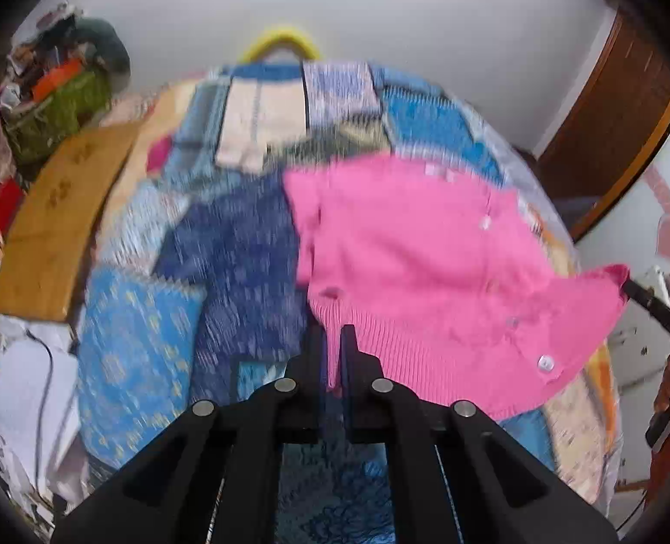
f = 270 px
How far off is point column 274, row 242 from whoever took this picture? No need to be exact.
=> 10 in
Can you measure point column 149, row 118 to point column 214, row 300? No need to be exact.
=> 20 in
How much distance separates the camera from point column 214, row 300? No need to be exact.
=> 9 in
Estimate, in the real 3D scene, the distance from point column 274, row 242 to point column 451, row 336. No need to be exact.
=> 7 in
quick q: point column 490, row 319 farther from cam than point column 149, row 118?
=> no
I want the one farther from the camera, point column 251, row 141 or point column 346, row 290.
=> point column 251, row 141
